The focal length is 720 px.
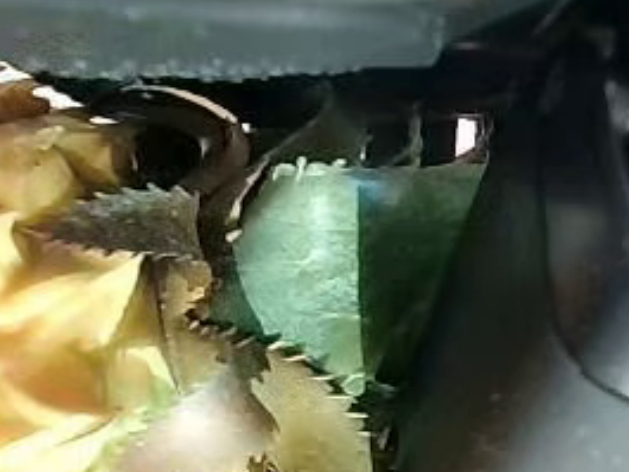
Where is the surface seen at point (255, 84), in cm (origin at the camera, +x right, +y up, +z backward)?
(-0.7, 1.7, -8.8)

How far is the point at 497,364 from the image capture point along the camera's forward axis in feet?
0.207

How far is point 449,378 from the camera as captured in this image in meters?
0.070

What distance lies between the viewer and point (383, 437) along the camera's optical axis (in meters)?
0.082

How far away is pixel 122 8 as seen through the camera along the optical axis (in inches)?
2.36

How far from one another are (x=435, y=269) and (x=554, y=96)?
24 millimetres

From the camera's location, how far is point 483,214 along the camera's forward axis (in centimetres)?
6.6

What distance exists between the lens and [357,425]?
82 millimetres

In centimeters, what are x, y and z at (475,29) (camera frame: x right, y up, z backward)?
(1.4, 1.7, -6.3)

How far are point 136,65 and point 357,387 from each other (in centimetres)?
4.1

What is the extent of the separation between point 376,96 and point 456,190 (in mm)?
14

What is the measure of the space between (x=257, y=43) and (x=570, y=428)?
0.137ft

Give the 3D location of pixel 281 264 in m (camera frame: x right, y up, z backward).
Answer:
(-0.004, -0.003, -0.081)

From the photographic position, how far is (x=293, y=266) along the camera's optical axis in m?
0.080

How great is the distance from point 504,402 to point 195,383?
3.9cm

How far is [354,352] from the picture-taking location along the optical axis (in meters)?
0.081

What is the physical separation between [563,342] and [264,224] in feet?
0.119

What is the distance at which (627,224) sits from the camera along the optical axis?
5.2 cm
